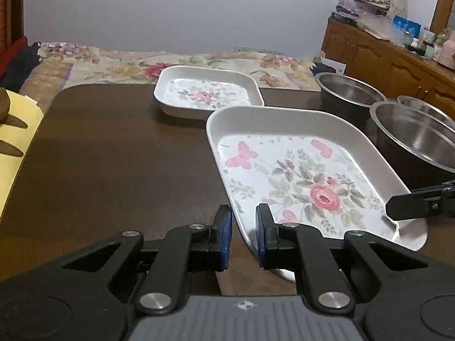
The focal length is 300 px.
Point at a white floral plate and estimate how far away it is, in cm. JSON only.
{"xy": [189, 92], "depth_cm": 43.3}
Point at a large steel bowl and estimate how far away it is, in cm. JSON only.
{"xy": [417, 132], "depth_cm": 40.7}
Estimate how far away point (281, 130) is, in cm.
23.3
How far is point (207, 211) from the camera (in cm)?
25.2
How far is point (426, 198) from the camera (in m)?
0.169
